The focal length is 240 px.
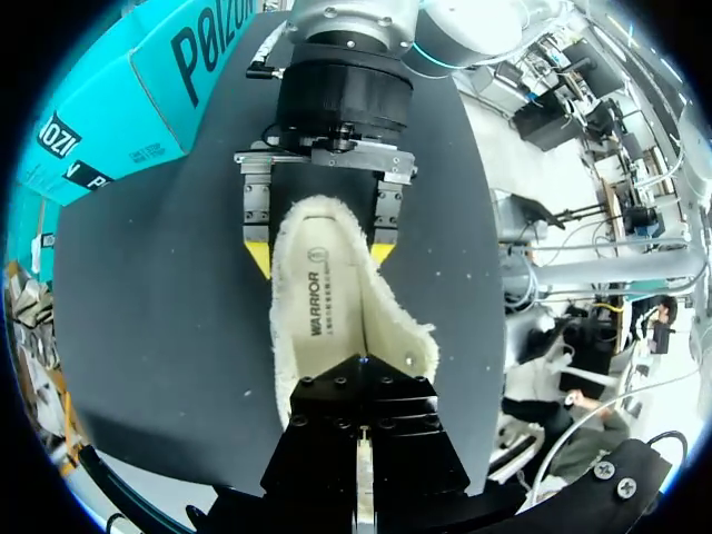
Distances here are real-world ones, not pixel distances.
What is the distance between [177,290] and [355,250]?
0.558 ft

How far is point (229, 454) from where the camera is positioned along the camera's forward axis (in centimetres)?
16.3

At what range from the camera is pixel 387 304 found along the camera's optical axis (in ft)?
0.488

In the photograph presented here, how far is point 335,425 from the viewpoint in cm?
6.4

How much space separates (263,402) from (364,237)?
177mm

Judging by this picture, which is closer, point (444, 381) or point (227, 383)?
point (227, 383)

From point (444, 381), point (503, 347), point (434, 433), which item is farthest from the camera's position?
point (503, 347)

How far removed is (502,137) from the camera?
4.778 feet

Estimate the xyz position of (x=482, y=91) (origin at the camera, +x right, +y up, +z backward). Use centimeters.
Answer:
(88.7, 134.4, -117.8)

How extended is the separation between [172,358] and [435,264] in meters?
0.291

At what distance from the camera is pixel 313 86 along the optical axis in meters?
0.074

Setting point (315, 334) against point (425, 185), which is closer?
point (315, 334)

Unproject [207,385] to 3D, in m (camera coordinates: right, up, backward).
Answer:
(-0.147, -0.106, -0.168)

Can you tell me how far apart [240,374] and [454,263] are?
25.2 cm

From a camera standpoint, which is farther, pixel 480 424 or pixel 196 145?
pixel 480 424

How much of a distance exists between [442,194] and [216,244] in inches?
9.87

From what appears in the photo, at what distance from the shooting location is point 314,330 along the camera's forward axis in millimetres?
181

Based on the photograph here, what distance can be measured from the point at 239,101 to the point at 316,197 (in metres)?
0.185

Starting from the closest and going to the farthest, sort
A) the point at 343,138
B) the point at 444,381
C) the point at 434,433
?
1. the point at 434,433
2. the point at 343,138
3. the point at 444,381

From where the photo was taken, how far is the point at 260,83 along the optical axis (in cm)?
20.1

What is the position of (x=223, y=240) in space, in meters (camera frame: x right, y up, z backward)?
(-0.127, 0.029, -0.185)

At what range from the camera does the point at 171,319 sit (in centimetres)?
16.3

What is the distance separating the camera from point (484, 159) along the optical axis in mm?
1332
